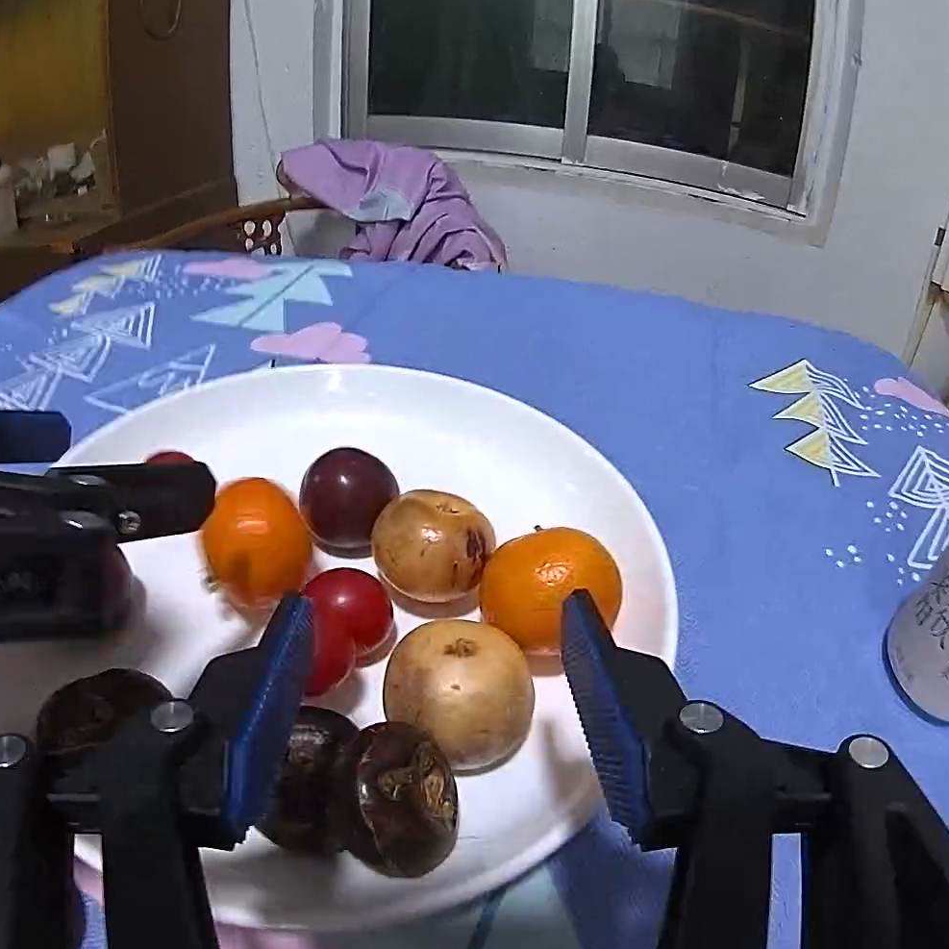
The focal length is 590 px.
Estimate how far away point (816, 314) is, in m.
1.10
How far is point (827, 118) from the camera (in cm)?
92.5
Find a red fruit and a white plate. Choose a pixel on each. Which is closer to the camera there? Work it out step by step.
Red fruit: at (348, 598), depth ≈ 18.2 cm
White plate: at (461, 437), depth ≈ 27.8 cm
Comparison: 18.2 < 27.8
Answer: red fruit
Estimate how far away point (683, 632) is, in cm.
21.3
